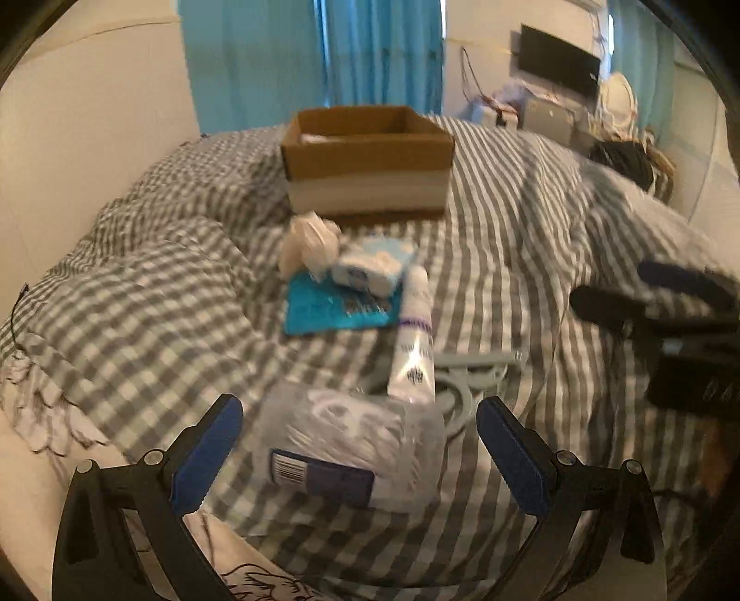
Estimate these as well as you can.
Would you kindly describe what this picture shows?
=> A gripper reaches over a checked bedspread holding a clear plastic container, a white tube, a teal packet and other small items, with an open cardboard box behind them.
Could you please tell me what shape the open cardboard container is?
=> It is a rectangular box shape.
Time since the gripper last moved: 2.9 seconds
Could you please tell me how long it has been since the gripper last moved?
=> It has been 2.9 seconds since the gripper last moved.
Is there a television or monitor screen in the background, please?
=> Yes, there is.
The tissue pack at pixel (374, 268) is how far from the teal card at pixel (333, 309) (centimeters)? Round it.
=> 5 cm.
